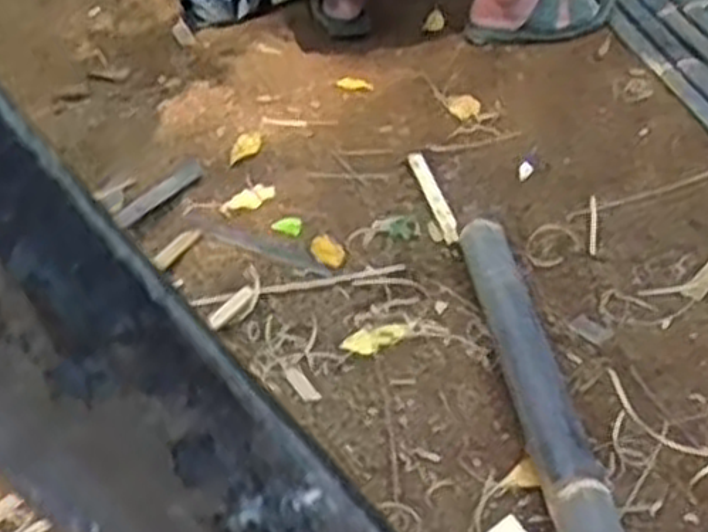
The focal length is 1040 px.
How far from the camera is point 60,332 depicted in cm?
13.2

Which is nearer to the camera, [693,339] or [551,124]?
[693,339]

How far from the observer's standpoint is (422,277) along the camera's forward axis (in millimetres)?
1410

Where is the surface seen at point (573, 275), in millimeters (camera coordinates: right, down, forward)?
(292, 13, 1379)

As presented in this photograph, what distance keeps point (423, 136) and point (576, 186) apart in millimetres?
308

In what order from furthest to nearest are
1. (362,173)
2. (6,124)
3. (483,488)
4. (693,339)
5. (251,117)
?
(251,117) > (362,173) > (693,339) > (483,488) > (6,124)

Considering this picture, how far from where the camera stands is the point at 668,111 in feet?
5.58

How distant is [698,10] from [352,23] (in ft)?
2.23

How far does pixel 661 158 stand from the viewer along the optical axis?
1.59m

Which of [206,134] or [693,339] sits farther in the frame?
[206,134]

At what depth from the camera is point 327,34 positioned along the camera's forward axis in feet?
7.00

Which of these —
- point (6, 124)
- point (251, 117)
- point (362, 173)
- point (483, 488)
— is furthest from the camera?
point (251, 117)

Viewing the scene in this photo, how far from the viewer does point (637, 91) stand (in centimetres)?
178.9

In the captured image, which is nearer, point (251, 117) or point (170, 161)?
point (170, 161)

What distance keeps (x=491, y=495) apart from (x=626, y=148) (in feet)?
2.49

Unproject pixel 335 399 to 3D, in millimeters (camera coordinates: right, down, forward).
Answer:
(-21, 155, 1206)

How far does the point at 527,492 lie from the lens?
107.3cm

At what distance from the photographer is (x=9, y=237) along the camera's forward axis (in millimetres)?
127

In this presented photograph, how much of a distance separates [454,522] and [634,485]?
0.634ft

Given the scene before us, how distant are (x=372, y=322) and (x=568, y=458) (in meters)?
0.37

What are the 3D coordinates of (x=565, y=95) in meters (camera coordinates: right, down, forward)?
(0.365, -0.293, 1.806)

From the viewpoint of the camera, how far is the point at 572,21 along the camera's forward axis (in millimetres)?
2001

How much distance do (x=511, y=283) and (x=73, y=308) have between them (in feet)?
3.89
